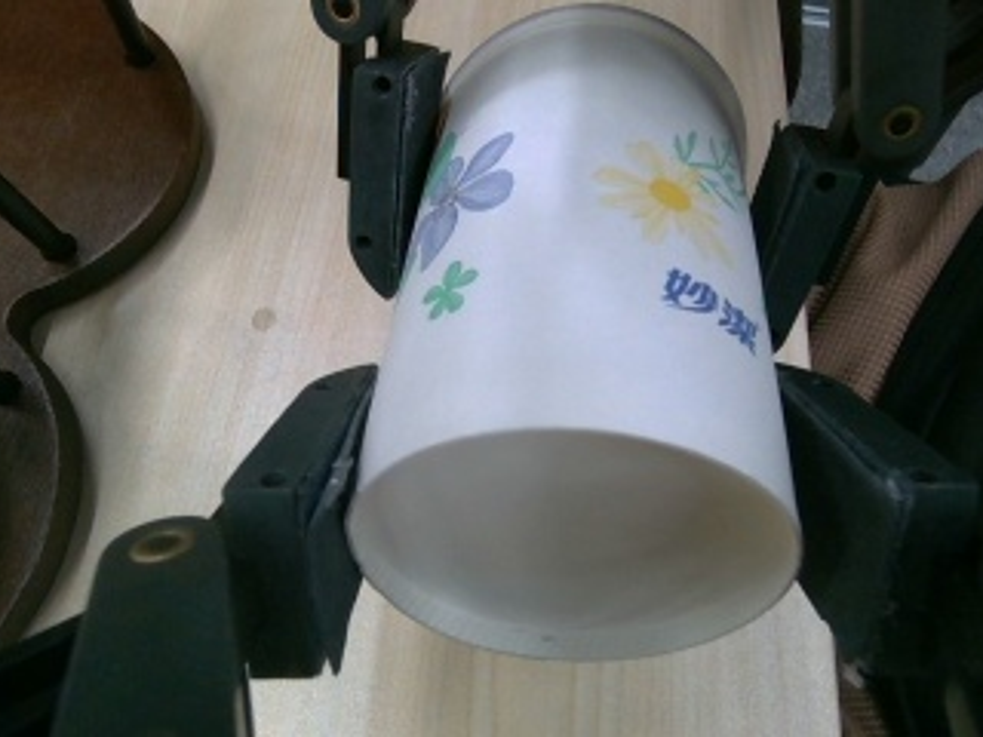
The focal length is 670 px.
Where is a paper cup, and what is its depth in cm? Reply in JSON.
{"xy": [572, 517], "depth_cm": 6.4}
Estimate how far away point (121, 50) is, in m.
0.190
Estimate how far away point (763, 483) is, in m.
0.060
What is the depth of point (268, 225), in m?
0.186
